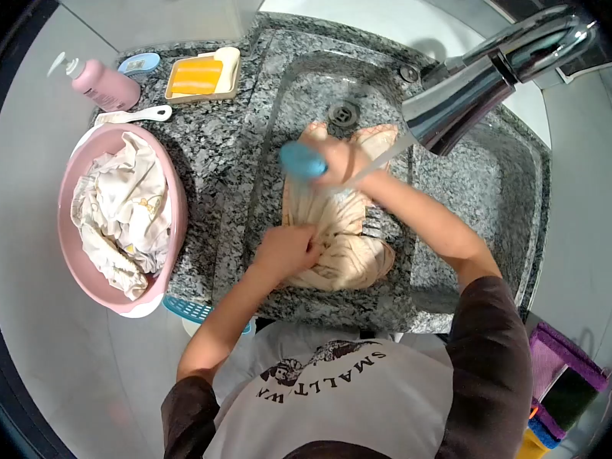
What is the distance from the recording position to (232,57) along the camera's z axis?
0.291 meters

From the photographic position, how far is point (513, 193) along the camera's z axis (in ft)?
1.586

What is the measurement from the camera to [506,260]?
1.599 ft

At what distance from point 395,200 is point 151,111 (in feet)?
1.361

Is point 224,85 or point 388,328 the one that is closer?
point 224,85

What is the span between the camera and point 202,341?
0.279 meters

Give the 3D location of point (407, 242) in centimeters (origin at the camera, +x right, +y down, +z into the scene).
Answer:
(19.0, 2.3, 41.1)

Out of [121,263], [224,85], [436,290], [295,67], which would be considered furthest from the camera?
[436,290]

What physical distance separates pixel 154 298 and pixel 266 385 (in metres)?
0.183

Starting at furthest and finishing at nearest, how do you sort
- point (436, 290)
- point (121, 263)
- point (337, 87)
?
point (436, 290) → point (337, 87) → point (121, 263)

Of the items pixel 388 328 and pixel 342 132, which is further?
pixel 342 132

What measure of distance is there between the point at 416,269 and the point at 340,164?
40.5 centimetres

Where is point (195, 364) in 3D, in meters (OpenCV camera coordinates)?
(-0.157, 0.190, 0.266)

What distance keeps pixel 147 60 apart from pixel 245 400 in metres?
0.582

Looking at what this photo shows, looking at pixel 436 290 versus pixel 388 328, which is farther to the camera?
pixel 436 290

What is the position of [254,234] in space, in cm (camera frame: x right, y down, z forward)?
(-8.9, 0.9, 39.5)

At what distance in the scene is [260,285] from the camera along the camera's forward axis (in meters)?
0.314

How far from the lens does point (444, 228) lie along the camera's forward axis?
28.9 centimetres

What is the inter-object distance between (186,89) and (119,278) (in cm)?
31.6

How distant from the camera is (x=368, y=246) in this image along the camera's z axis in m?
0.387

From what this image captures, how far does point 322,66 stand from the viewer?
0.398 meters

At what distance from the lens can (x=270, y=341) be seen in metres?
0.443

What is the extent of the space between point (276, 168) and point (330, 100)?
0.192 m
